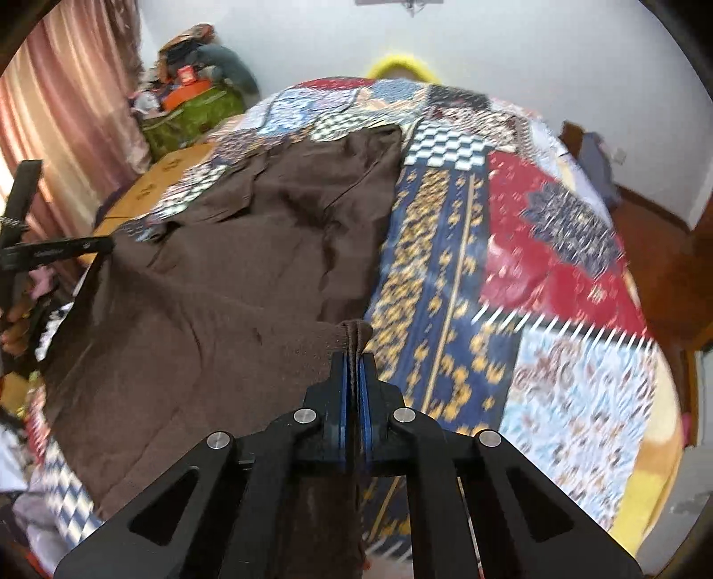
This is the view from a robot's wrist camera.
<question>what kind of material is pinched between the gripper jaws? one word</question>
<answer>fabric</answer>
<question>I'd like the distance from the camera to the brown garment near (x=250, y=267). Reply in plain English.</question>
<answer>The estimated depth of the brown garment near (x=250, y=267) from the camera is 7.9 in.</answer>
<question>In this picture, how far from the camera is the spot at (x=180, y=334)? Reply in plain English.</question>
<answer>The image puts the spot at (x=180, y=334) at a depth of 6.6 in.</answer>
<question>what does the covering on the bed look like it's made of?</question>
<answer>patches of printed fabric</answer>
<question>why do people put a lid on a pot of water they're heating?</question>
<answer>so it boils faster</answer>
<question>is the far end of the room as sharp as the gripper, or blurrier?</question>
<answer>a bit blurrier</answer>
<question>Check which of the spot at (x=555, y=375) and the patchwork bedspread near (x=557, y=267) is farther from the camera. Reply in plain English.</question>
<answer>As for the spot at (x=555, y=375) and the patchwork bedspread near (x=557, y=267), the farther away is the patchwork bedspread near (x=557, y=267).</answer>
